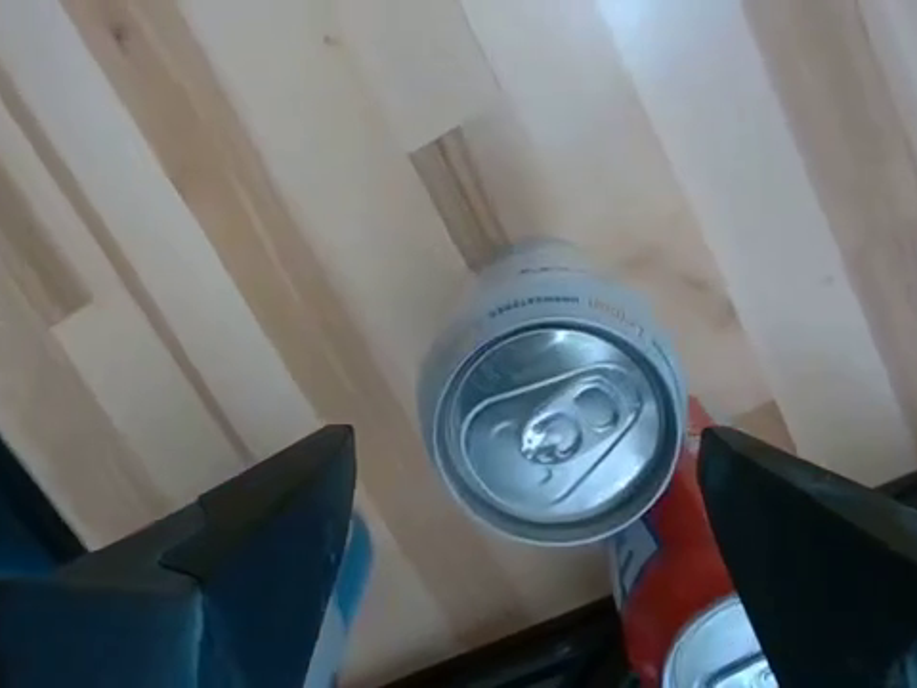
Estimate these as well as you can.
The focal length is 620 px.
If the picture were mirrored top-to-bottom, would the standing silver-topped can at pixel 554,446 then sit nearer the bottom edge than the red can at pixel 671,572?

yes

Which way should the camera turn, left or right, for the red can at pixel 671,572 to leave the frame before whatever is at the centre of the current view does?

left

